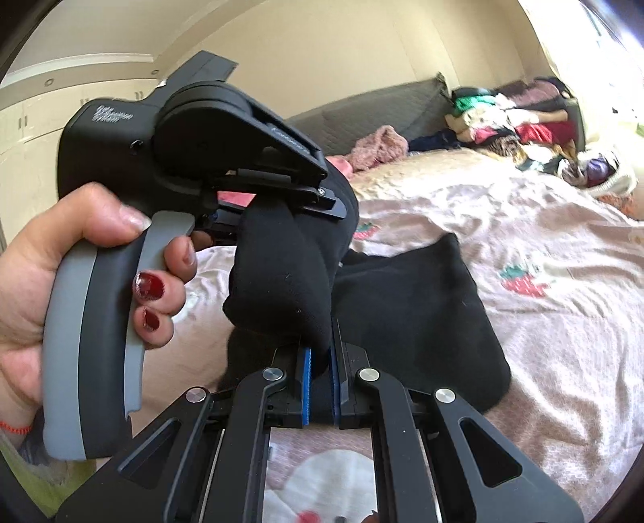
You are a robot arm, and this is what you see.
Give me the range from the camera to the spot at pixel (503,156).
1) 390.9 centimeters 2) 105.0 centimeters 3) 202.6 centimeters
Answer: 2)
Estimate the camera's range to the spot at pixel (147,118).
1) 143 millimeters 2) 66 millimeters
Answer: 2)
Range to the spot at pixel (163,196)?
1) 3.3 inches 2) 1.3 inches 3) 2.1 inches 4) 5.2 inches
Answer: 1)
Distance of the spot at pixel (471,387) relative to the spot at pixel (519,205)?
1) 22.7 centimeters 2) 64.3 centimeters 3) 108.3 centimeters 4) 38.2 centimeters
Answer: 4)
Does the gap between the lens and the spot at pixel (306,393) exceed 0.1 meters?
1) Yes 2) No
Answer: 2)
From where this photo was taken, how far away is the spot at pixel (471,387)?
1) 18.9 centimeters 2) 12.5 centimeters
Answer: 2)
